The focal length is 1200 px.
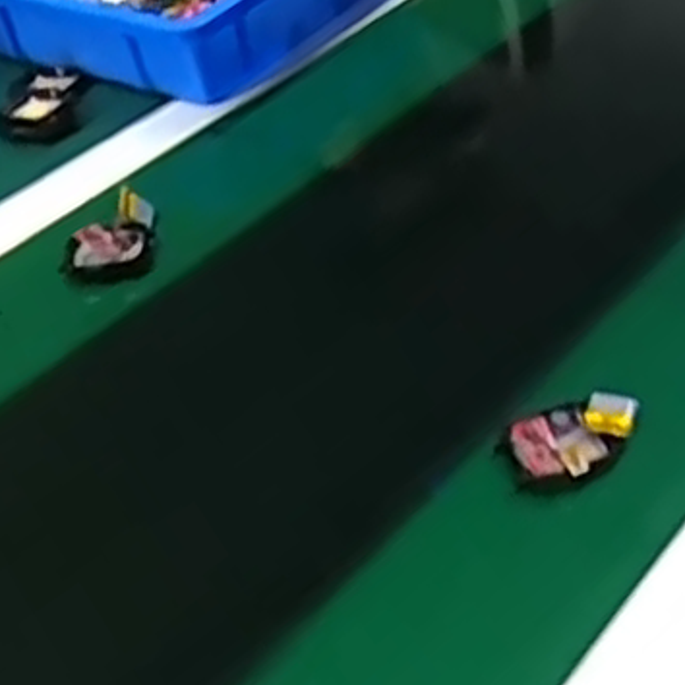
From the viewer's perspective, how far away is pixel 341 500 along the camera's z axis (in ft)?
4.314

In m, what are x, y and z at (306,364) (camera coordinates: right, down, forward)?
(-0.037, 0.023, 1.304)

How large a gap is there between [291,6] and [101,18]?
0.120 meters

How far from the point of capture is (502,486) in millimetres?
492

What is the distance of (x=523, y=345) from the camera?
1.356 metres

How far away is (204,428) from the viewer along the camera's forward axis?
4.134ft

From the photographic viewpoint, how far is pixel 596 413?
1.631 feet

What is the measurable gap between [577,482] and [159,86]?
1.367ft

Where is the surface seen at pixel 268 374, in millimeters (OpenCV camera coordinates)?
(-78, 33, 1291)

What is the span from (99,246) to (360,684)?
11.31 inches

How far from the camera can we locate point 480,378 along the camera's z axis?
1.346m

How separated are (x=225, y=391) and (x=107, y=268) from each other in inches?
24.94

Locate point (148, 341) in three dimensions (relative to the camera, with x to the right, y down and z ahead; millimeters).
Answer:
(-192, -2, 1228)

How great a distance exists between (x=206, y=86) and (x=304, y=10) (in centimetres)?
9.4

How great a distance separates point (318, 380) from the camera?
130.8 cm

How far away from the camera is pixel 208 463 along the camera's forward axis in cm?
126.4

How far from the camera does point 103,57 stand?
791mm

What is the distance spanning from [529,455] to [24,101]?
44.2cm
